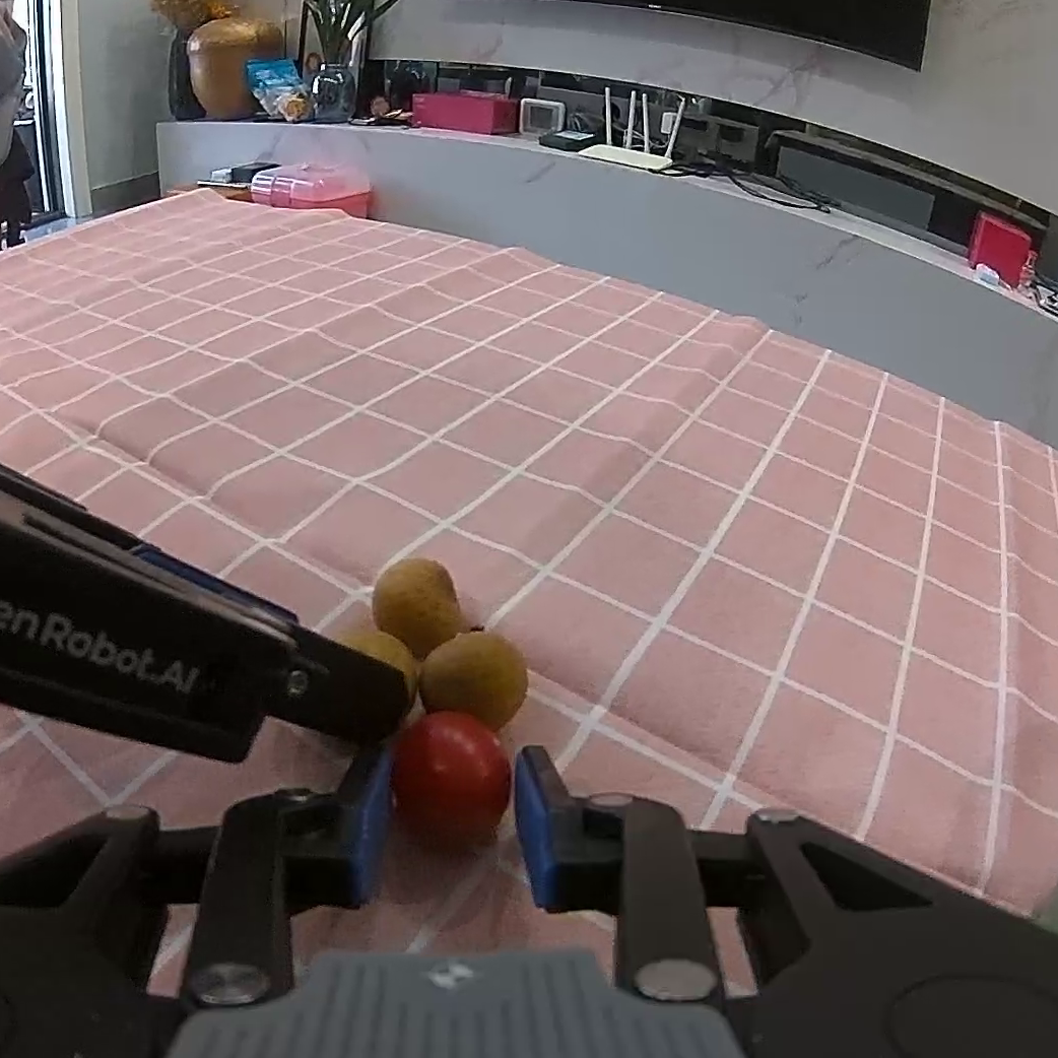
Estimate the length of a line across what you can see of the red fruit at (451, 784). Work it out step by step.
Actual size ~ 2.9 cm
Edges: (451, 712), (451, 847)
Size in pixels = 847 - 712 = 135 px
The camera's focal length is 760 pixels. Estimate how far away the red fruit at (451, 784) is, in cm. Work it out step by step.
Depth = focal length * actual size / size in pixels = 760 * 2.9 / 135 = 16.3 cm
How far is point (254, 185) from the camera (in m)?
1.805
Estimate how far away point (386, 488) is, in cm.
27.0
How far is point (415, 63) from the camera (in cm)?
181.5
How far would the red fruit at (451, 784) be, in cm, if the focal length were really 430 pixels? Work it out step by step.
Depth = focal length * actual size / size in pixels = 430 * 2.9 / 135 = 9.2 cm
